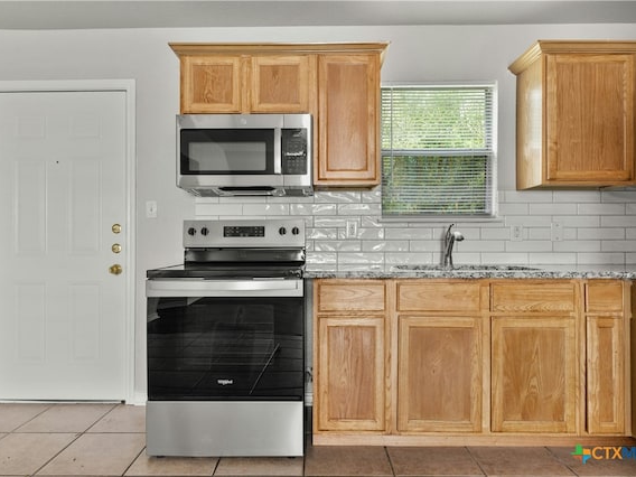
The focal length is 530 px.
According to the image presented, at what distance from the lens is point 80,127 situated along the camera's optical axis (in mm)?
3350

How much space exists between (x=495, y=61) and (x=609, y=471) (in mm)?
2338

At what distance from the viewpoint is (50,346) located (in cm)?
336

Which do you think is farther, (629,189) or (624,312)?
(629,189)

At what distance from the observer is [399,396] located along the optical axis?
8.60 feet

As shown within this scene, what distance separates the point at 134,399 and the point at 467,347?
2.06m

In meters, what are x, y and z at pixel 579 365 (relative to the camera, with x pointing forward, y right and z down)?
(2.60, 1.27, 0.62)

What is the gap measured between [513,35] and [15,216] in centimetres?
334

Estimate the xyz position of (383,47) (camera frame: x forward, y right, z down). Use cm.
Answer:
(290, 36, -104)

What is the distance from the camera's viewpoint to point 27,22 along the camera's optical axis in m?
3.26

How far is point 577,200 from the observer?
10.8 ft

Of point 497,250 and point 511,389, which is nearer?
point 511,389

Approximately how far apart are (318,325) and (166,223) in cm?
130

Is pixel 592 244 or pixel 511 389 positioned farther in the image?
pixel 592 244

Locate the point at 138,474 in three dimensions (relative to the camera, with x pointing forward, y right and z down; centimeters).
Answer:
(235, -80, 105)

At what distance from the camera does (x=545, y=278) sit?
2597mm

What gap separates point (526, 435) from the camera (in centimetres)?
261

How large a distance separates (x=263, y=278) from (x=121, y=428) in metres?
1.27

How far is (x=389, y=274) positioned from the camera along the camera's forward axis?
2.61 metres

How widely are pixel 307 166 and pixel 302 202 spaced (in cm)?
46

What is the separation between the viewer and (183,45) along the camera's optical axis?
2.86 m
